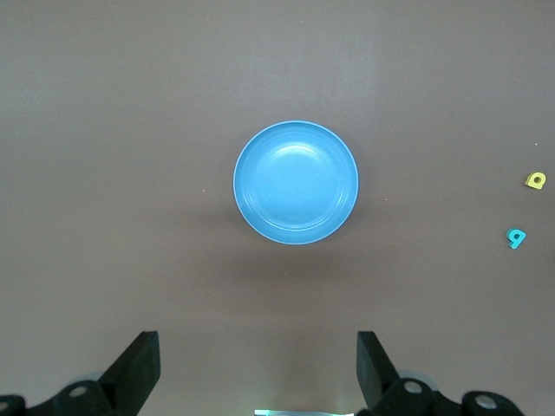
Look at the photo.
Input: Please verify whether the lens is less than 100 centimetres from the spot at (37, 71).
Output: Yes
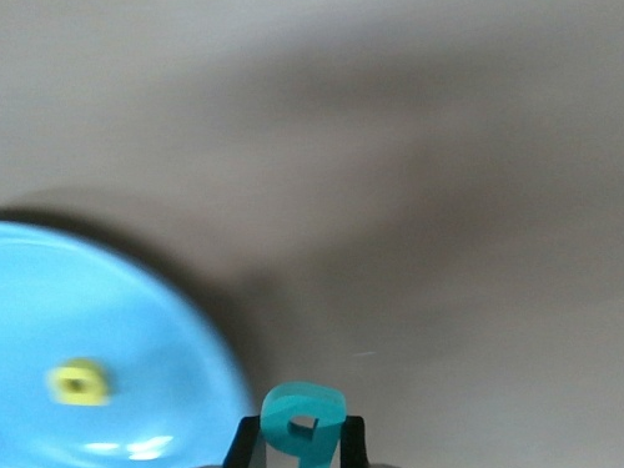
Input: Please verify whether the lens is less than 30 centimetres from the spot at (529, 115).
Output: Yes
